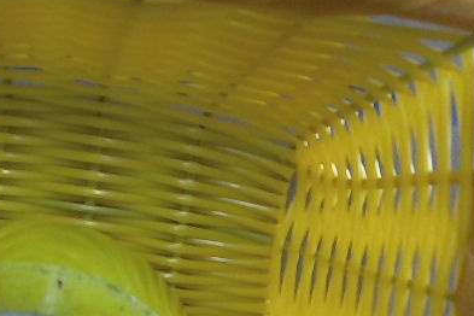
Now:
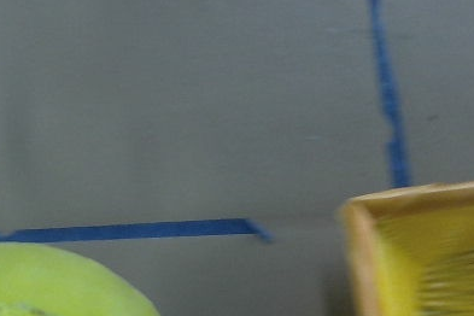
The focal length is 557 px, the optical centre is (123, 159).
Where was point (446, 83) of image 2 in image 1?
out of view
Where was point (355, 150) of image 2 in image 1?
out of view
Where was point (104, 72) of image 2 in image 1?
out of view
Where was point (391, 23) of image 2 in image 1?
out of view
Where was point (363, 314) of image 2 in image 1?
out of view
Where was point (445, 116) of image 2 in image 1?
out of view
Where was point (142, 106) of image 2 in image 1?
out of view
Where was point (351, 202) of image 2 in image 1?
out of view
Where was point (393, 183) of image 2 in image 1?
out of view
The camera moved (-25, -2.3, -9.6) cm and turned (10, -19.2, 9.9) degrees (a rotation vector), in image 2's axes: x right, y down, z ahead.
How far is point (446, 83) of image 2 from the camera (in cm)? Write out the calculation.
In image 1: out of view, so can't triangulate
Depth by eye ≈ 32.5 cm
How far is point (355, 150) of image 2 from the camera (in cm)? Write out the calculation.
In image 1: out of view, so can't triangulate
Depth by eye ≈ 33.8 cm
